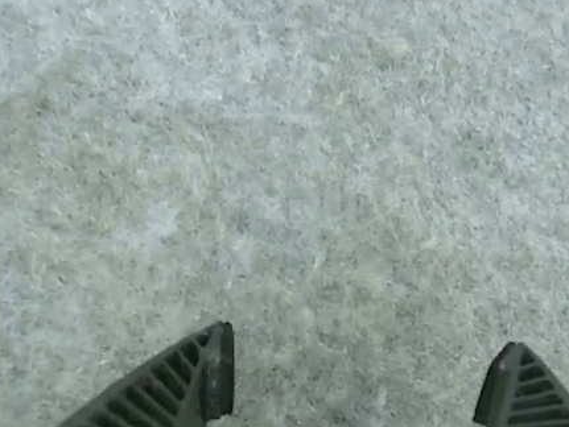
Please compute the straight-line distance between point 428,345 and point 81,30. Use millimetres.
137 mm
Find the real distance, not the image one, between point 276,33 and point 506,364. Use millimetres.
128 mm
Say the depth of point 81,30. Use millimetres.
170 mm
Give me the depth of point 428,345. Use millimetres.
181 mm
